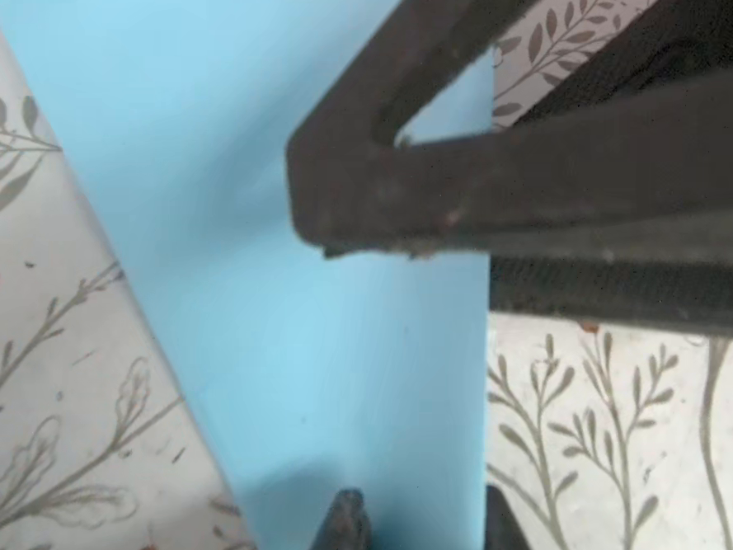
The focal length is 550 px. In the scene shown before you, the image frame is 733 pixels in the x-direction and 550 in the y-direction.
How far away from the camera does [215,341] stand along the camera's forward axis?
0.393 ft

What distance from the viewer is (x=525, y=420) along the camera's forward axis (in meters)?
0.12

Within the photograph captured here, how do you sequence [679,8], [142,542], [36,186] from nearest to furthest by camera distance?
[679,8], [142,542], [36,186]

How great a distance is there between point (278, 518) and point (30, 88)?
0.366ft

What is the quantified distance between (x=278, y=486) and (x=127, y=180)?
7.1cm

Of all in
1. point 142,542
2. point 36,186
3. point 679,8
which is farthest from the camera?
point 36,186

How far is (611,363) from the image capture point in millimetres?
117

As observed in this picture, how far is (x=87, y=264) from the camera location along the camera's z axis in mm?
127

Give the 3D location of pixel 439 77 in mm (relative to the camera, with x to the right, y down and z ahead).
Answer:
(9, -23, 65)

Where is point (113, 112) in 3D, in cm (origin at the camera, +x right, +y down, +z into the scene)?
(-6.0, -3.7, 13.7)

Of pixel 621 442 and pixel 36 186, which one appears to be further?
pixel 36 186

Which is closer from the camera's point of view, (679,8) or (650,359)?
(679,8)

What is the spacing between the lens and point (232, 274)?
0.407 ft

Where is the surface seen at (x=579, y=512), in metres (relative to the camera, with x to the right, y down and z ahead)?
(0.042, 0.043, 0.109)

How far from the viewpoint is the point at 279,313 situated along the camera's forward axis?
0.12 meters

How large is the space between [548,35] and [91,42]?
120mm

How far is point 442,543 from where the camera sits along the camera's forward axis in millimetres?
101

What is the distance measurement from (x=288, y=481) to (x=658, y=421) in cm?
7.5

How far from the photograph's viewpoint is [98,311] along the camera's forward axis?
12.4 centimetres

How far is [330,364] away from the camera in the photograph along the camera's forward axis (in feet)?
0.39

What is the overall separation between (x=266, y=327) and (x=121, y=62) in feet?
0.25

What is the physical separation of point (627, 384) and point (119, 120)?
12.9cm
